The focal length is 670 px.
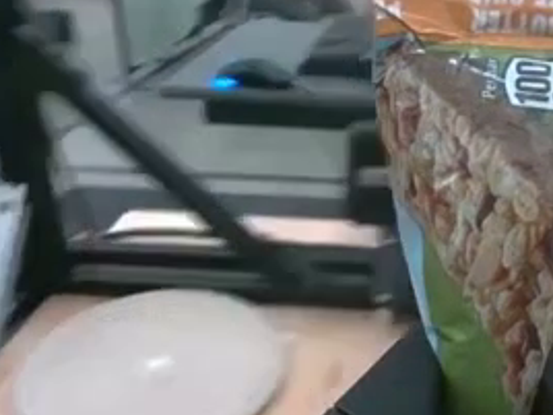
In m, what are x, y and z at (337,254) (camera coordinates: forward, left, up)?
(0.665, -0.062, -0.047)

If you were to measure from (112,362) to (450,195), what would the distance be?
500mm

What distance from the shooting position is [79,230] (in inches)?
26.86

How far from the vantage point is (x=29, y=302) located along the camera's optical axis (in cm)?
64.4

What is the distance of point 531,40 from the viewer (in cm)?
7.9

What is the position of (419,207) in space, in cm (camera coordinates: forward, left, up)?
(8.4, -1.8, 0.0)

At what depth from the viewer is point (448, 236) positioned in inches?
3.21

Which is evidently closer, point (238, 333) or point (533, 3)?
point (533, 3)

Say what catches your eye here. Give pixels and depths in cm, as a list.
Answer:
- multicoloured granola bar (516, 149): 7.8 cm

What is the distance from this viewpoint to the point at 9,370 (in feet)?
1.82

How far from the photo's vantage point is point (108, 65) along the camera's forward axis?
4173 millimetres

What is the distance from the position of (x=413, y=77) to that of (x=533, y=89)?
0.01 m

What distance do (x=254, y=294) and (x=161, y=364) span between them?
11.7 cm

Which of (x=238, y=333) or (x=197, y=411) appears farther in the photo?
(x=238, y=333)

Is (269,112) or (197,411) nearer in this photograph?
(197,411)

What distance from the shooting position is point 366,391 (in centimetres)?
7.8

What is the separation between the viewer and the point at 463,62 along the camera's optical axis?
8.2 centimetres
